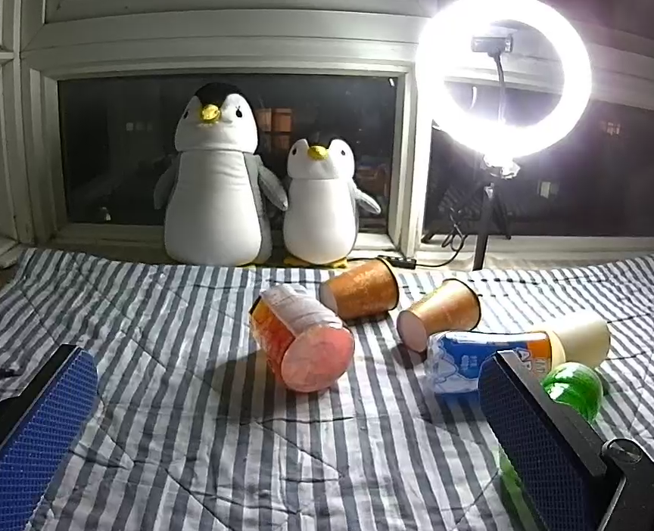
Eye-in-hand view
Depth reading at the spot at pixel 193,433?
A. 1.446 m
B. 0.753 m
C. 0.392 m
D. 0.204 m
Answer: C
camera to the spot at pixel 650,411 distance pls
A. 0.410 m
B. 1.190 m
C. 0.698 m
D. 2.028 m
Answer: A
How far would I have to move to get from the spot at pixel 193,433 to the spot at pixel 199,58 in a straight line?
A. 0.583 m
B. 0.353 m
Answer: A
